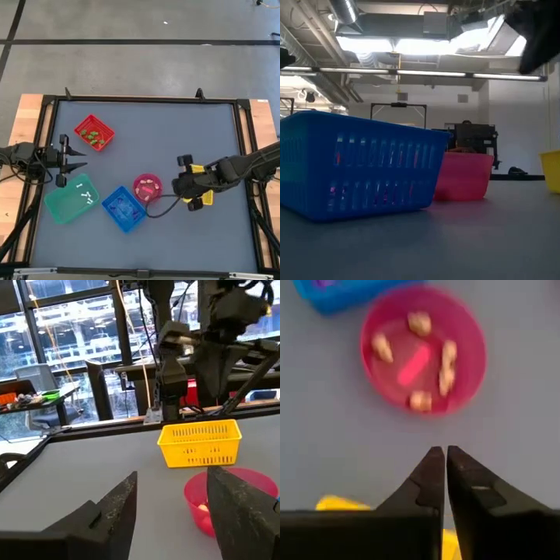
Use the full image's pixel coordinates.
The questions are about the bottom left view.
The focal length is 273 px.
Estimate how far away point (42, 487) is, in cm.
55.5
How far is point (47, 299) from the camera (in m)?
3.32
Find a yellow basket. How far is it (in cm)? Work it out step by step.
Location: (199, 444)
Endpoints: (160, 447), (240, 441)
Size in the image = √((240 − 160)² + (447 − 441)²) = 80 px
Physical size ≈ 14.5 cm
Depth = focal length × physical size / size in the image = 273 × 14.5 / 80 = 49.5 cm
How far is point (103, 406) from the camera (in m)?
2.55
